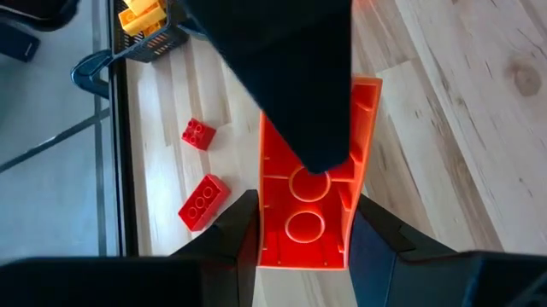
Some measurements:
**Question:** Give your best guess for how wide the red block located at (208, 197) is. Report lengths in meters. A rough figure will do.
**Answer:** 0.04 m

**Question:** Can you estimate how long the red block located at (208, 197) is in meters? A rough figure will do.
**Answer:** 0.07 m

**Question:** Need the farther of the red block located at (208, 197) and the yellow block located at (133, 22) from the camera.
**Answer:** The yellow block

